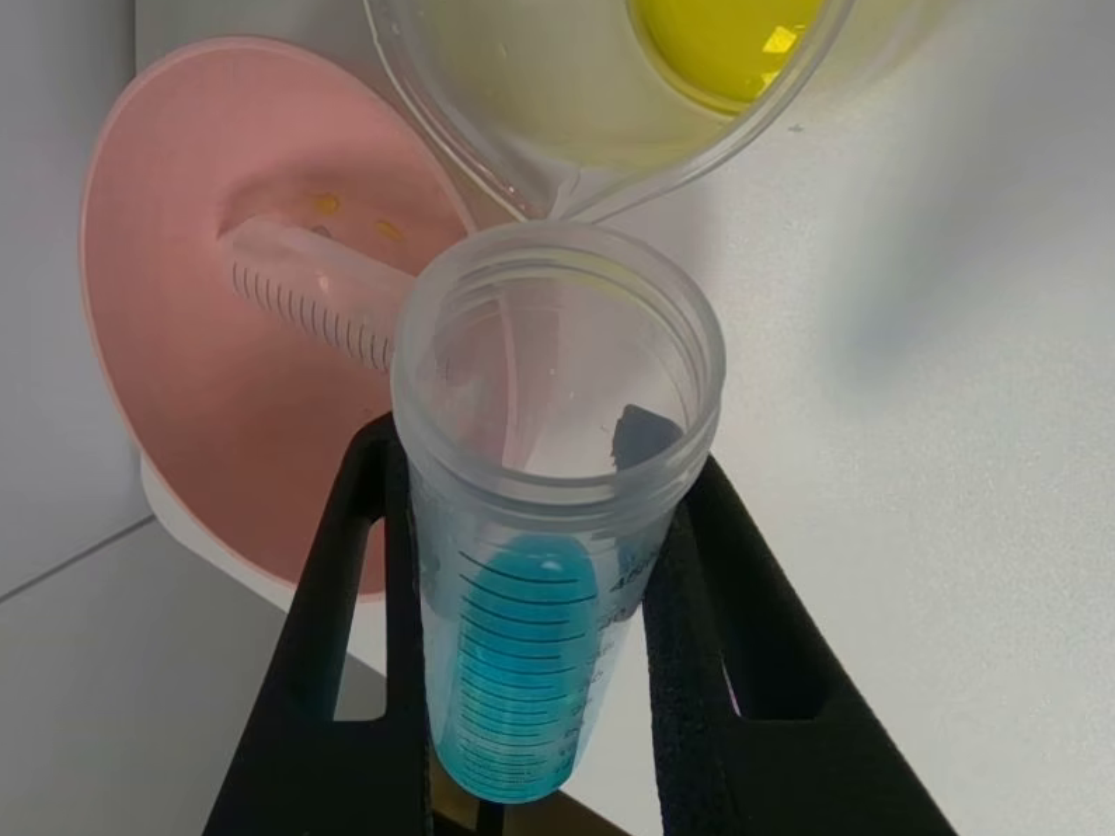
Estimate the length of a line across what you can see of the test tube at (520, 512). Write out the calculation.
Actual size: about 3.2 cm
Edge pixels: (415, 525), (682, 493)
Size in pixels = sqrt((682 - 415)^2 + (525 - 493)^2) = 269 px
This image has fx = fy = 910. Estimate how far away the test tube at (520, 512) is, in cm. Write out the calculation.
Depth = focal length * actual size / size in pixels = 910 * 3.2 / 269 = 10.8 cm
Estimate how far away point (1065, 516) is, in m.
0.222
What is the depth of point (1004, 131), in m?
0.198
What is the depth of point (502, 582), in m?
0.108
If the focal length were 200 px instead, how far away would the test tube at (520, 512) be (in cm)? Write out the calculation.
Depth = focal length * actual size / size in pixels = 200 * 3.2 / 269 = 2.4 cm
